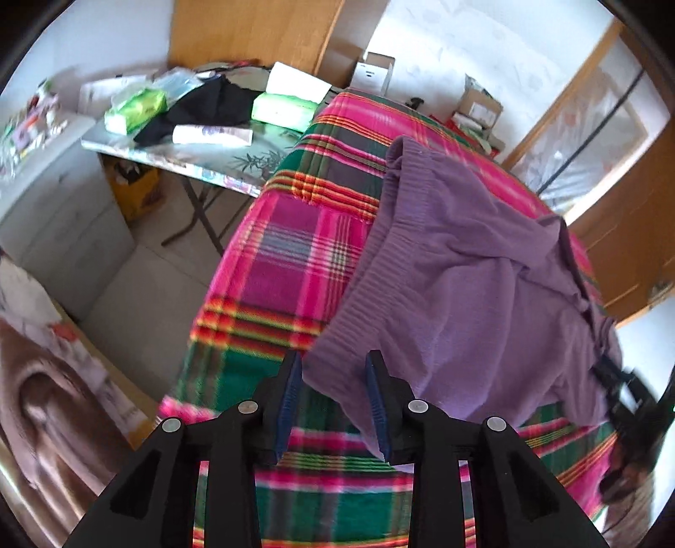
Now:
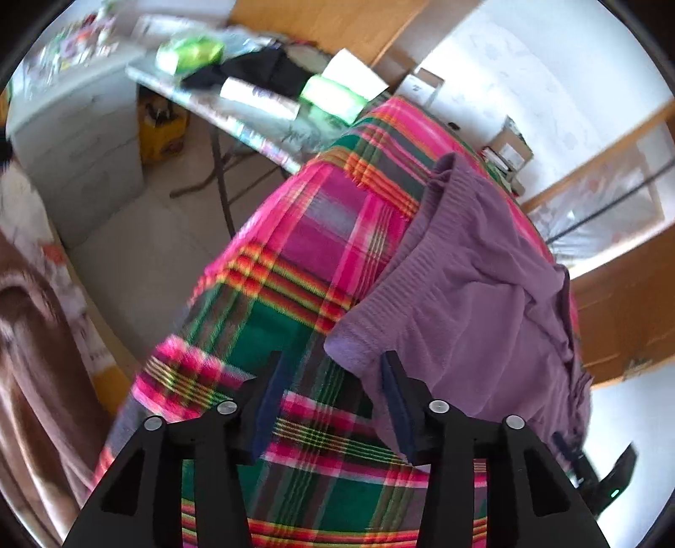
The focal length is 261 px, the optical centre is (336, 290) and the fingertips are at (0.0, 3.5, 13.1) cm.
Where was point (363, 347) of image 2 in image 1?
[334, 372]
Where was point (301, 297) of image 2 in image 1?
[269, 335]
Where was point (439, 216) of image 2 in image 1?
[400, 209]
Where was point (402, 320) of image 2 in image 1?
[373, 334]
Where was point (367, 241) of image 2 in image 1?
[327, 259]
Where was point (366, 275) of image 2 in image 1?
[332, 294]
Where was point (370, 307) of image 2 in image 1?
[336, 329]
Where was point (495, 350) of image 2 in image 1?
[486, 336]
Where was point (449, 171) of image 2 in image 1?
[400, 158]
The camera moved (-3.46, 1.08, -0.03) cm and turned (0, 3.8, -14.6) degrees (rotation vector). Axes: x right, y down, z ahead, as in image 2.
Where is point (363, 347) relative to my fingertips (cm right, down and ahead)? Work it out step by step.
Same point in image 1: (334, 372)
Lens distortion: small
Without the rotation = (334, 372) rotated by (0, -3.8, 14.6) degrees = (296, 367)
Parallax in x = 296 - 363 = -67 px
Pixels from centre = 296 - 336 = -40 px
Depth = (focal length × move right - pixels from centre × move ahead) / parallax = (261 × (-3.46) - (-40) × (-0.03)) / (-67) = (-903.06 - 1.2) / (-67) = -904.26 / (-67) = 13.5 cm
Right of the camera = (x - centre x) × depth / focal length = (363 - 336) × 13.5 / 261 = 1.4 cm
Down from the camera = (y - centre y) × depth / focal length = (347 - 290) × 13.5 / 261 = 2.9 cm
From the fingertips = (right, down, depth) - fingertips = (1.4, 2.9, 13.5) - (0.0, 3.5, 13.1) = (1.4, -0.6, 0.4) cm
Would closing now pinch that exact spot? maybe
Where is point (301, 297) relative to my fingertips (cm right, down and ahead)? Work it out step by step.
Same point in image 1: (269, 335)
Lens distortion: small
Without the rotation = (269, 335) rotated by (0, -3.8, 14.6) degrees = (241, 315)
Parallax in x = 241 - 301 = -60 px
Pixels from centre = 241 - 336 = -95 px
Depth = (focal length × move right - pixels from centre × move ahead) / parallax = (261 × (-3.46) - (-95) × (-0.03)) / (-60) = (-903.06 - 2.85) / (-60) = -905.91 / (-60) = 15.1 cm
Right of the camera = (x - centre x) × depth / focal length = (301 - 336) × 15.1 / 261 = -2.0 cm
Down from the camera = (y - centre y) × depth / focal length = (297 - 290) × 15.1 / 261 = 0.4 cm
From the fingertips = (right, down, depth) - fingertips = (-2.0, 0.4, 15.1) - (0.0, 3.5, 13.1) = (-2.0, -3.1, 2.0) cm
Would closing now pinch that exact spot? no
